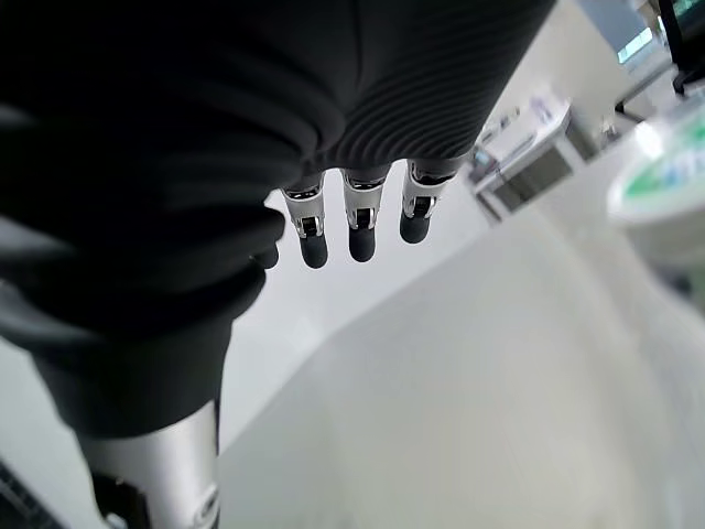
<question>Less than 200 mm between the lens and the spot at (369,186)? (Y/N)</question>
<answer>Y</answer>
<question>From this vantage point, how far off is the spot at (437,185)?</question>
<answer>13.1 cm</answer>
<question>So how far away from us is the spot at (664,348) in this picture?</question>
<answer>15.5 cm</answer>
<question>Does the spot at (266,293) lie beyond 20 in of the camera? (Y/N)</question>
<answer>Y</answer>
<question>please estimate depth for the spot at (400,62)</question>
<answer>6.0 cm</answer>
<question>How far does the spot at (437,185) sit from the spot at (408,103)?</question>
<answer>6.5 cm</answer>
